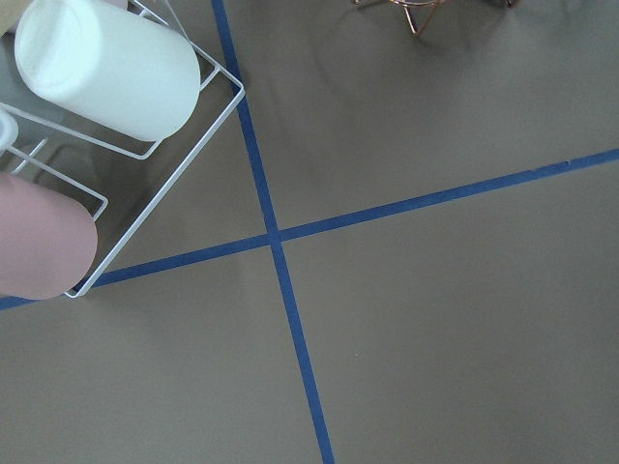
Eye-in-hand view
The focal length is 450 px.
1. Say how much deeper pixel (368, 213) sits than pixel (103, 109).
~5.2 inches
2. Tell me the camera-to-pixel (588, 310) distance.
~15.5 inches
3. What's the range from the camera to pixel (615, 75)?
~15.7 inches
